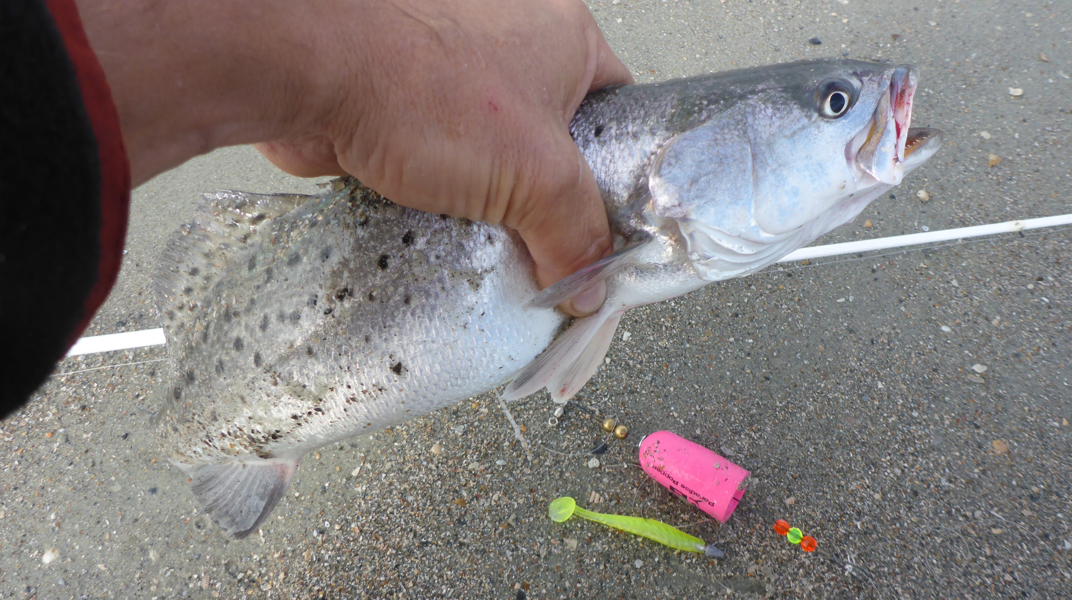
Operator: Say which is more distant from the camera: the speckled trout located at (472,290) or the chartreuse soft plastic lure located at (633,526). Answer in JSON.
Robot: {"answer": "chartreuse soft plastic lure"}
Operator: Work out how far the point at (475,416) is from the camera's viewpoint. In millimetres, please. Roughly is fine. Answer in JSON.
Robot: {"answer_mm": 342}
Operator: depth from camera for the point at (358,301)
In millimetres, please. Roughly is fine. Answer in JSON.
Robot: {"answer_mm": 243}
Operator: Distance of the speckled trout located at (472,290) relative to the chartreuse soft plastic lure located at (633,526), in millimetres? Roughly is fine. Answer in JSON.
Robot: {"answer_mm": 142}
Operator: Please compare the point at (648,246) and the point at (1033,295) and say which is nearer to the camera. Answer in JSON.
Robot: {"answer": "point at (648,246)"}
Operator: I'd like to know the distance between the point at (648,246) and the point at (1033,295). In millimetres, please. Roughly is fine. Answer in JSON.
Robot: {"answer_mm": 266}
